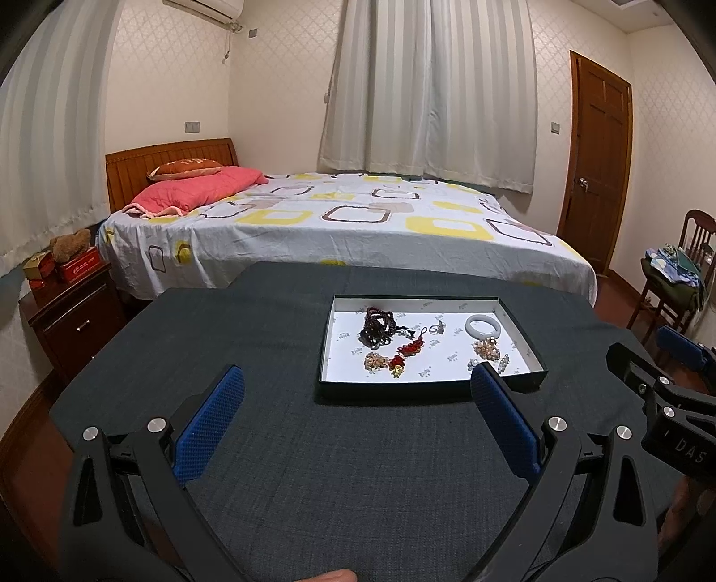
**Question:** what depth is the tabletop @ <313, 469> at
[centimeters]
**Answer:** I'd say 24.7 centimeters.

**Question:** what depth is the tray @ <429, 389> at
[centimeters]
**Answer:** I'd say 32.4 centimeters.

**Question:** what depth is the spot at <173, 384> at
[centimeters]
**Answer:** I'd say 32.6 centimeters.

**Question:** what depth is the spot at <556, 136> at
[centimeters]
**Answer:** I'd say 154.6 centimeters.

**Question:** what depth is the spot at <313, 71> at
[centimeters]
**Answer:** I'd say 165.6 centimeters.

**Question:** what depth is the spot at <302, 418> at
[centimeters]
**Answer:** I'd say 30.8 centimeters.

